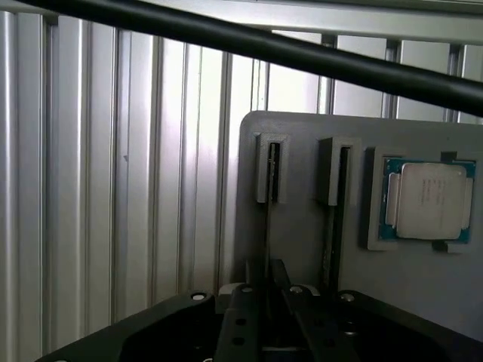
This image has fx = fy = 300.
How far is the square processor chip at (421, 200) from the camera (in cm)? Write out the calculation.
Actual size: about 5.1 cm
Opposite edges: (383, 198), (470, 203)
Size in pixels = sqrt((470 - 383)^2 + (203 - 198)^2) = 87 px
Depth = focal length * actual size / size in pixels = 300 * 5.1 / 87 = 17.6 cm
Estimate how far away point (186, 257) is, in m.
0.179
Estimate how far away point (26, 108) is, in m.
0.167
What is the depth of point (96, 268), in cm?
17.6
